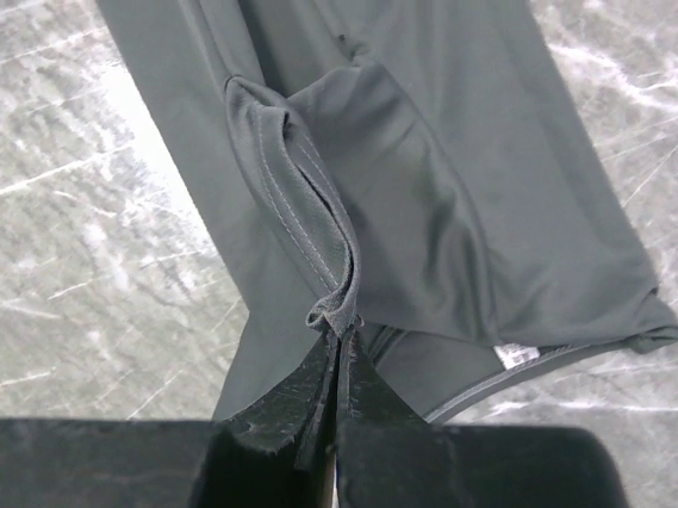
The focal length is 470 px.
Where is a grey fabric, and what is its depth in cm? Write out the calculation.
Pixel: (398, 136)
Edges: (209, 227), (579, 122)
Span in the image = √((579 − 209)² + (227 − 122)²) = 385 px
True span ≈ 22.5 cm
Depth = focal length × true span / span in the image = 470 × 22.5 / 385 = 27.5 cm
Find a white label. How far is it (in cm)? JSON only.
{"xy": [514, 354], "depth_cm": 27.6}
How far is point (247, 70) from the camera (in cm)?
27.0
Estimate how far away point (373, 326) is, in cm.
28.2
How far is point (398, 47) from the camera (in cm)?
26.1
